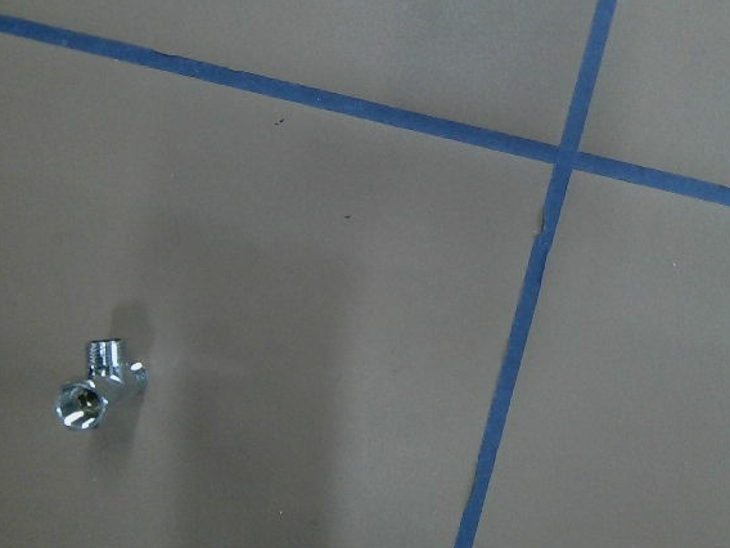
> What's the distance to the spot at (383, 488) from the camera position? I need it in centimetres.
About 34.4 centimetres from the camera.
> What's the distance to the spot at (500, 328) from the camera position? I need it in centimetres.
About 33.5 centimetres from the camera.
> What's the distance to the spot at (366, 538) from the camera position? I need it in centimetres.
About 34.7 centimetres from the camera.
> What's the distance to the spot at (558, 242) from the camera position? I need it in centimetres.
About 33.0 centimetres from the camera.
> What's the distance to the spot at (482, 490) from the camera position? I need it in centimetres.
About 34.2 centimetres from the camera.
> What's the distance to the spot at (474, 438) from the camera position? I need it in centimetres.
About 34.0 centimetres from the camera.
